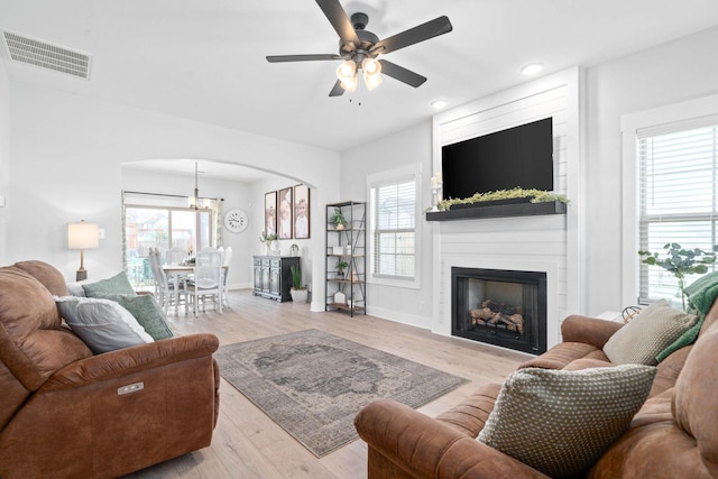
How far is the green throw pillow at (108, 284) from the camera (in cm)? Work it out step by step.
Edges: (85, 296), (130, 282)
True size ~ 34.1 cm
Size in pixels = sqrt((130 - 85)**2 + (296 - 282)**2) = 47 px
Focal length ~ 340 px
Depth = focal length * true size / size in pixels = 340 * 34.1 / 47 = 246.7 cm
